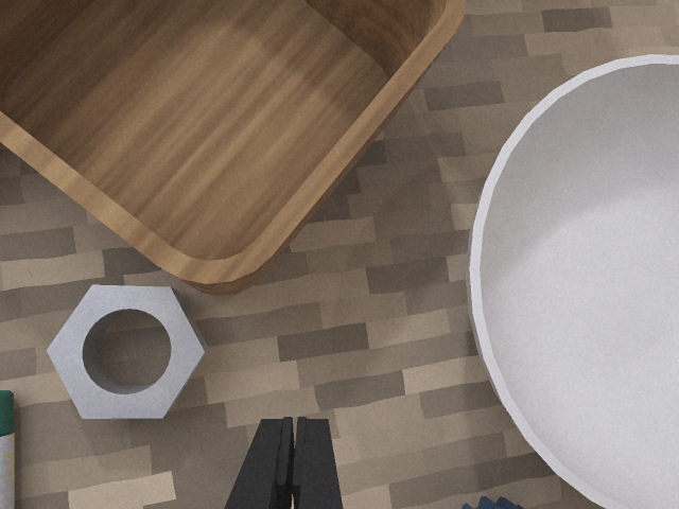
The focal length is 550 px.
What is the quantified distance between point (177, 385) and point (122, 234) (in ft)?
0.190

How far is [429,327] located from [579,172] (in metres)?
0.081

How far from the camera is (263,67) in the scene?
19.6cm

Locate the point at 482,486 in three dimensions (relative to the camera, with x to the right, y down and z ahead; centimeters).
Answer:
(5.1, 8.3, 19.5)

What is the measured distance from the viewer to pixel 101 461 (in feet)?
0.574

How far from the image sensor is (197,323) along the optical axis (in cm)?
18.5

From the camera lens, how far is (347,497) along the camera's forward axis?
0.612ft

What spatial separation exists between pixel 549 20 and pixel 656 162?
0.071 m

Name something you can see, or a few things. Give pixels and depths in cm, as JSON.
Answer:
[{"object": "bin", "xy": [209, 113], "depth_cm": 19.1}, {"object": "bowl", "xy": [588, 281], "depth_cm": 20.7}, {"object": "nut", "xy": [88, 365], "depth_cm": 16.3}]

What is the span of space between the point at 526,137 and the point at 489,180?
27 millimetres

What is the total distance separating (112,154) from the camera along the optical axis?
0.603 ft

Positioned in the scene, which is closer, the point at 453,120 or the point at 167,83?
the point at 167,83

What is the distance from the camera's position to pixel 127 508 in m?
0.175

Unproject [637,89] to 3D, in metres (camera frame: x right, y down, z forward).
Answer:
(0.100, -0.055, 0.183)

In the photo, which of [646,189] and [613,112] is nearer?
[613,112]

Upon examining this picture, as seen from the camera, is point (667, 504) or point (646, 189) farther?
point (646, 189)

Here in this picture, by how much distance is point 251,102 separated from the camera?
0.194 metres

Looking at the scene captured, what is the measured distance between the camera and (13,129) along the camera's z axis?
0.401ft
